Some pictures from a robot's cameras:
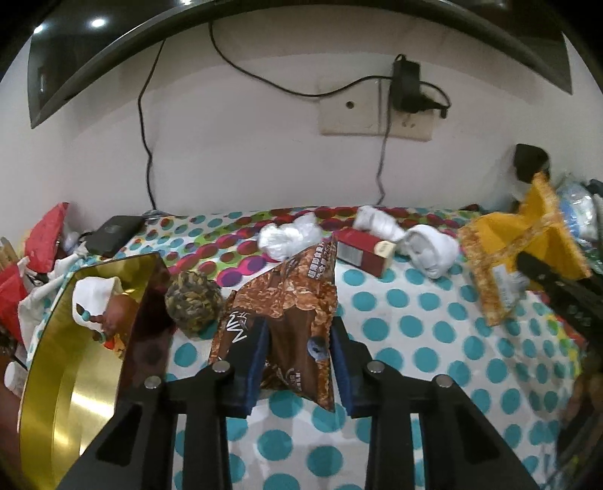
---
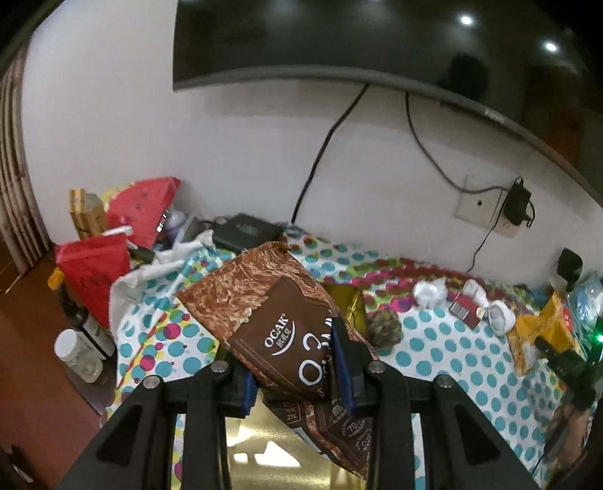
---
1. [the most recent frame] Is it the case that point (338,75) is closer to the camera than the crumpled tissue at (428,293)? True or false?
true
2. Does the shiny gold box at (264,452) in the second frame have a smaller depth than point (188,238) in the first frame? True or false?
true
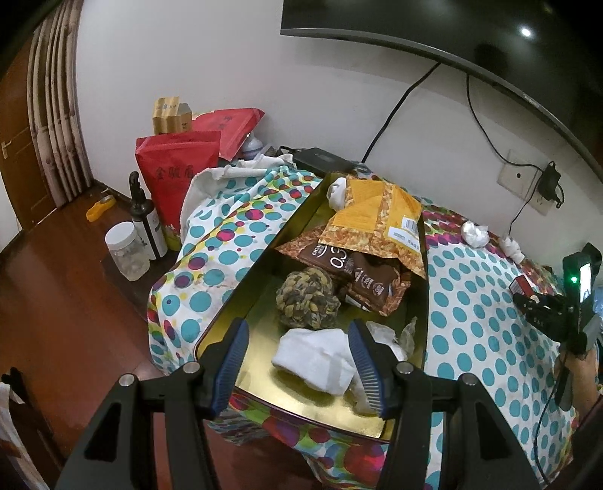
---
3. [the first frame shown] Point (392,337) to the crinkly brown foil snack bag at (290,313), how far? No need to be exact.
10 cm
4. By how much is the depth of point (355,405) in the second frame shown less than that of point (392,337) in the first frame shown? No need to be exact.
11 cm
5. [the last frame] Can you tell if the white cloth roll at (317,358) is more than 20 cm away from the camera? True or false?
false
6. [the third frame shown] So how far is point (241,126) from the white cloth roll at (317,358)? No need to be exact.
52 cm
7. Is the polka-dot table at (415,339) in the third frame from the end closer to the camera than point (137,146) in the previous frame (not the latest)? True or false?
true
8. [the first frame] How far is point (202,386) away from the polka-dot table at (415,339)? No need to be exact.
17 cm
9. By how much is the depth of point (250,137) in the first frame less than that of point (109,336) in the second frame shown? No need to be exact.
5 cm
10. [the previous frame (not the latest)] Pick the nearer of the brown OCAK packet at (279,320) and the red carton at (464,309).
the brown OCAK packet
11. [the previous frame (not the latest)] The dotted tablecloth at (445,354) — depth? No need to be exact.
26 cm
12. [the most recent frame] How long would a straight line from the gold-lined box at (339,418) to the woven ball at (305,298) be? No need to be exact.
11 cm
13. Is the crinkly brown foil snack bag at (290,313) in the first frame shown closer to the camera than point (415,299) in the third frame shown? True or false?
true
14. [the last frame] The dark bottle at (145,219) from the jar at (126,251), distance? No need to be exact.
7 cm
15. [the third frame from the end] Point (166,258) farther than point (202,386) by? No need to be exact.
22 cm
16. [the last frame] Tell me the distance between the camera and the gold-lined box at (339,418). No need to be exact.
15 cm
